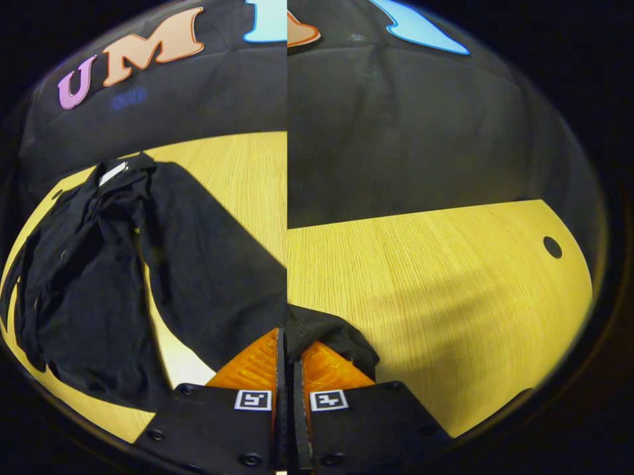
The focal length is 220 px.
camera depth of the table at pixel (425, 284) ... 9 inches.
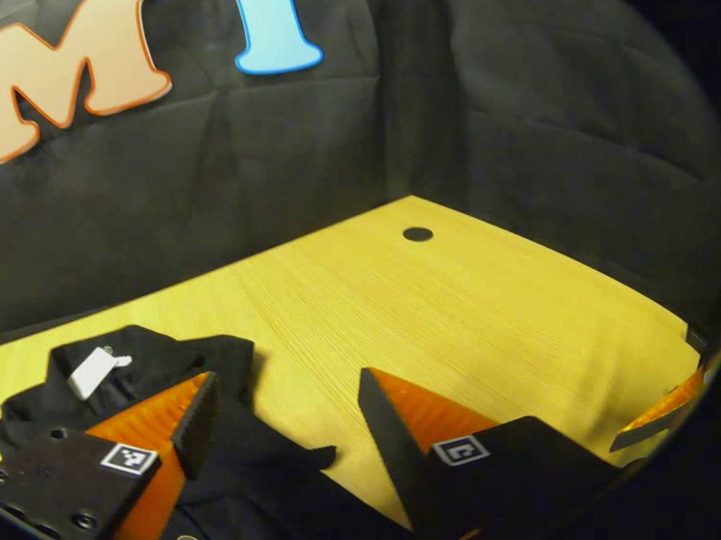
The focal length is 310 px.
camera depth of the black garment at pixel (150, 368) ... 10 inches.
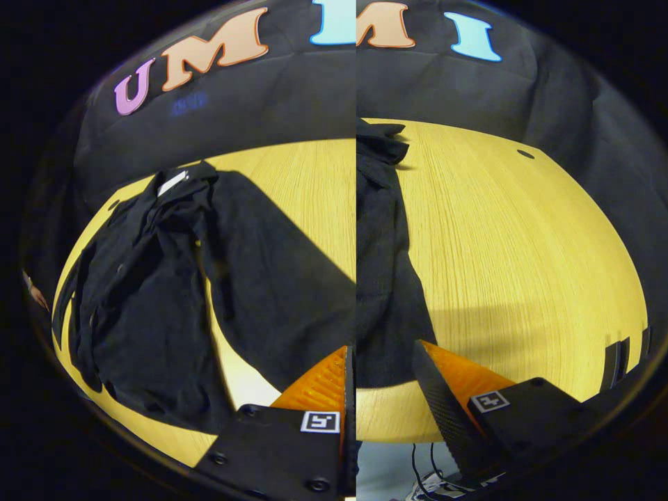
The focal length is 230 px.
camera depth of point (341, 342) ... 7 inches.
